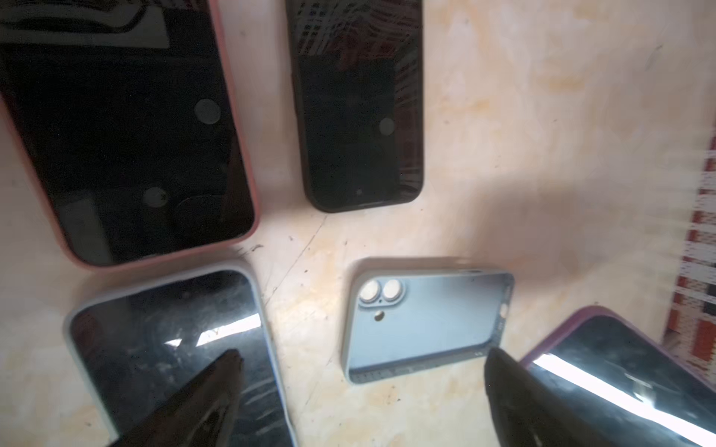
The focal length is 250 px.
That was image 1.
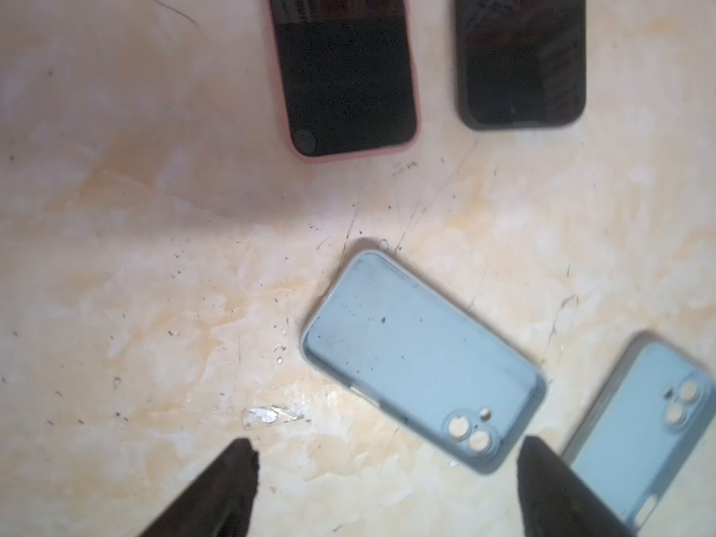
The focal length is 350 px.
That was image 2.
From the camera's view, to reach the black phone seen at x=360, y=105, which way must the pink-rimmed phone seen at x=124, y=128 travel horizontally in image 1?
Right.
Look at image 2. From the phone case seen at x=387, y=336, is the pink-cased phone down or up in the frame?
Up.
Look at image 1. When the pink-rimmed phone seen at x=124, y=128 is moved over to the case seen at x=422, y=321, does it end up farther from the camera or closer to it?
Farther.
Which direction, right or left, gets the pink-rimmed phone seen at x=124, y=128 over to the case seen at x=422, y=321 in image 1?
Right.
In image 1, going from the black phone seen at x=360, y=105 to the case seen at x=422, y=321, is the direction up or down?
Down.
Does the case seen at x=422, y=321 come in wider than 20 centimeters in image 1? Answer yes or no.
No.
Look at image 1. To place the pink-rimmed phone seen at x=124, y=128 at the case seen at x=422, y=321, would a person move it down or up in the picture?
Down.
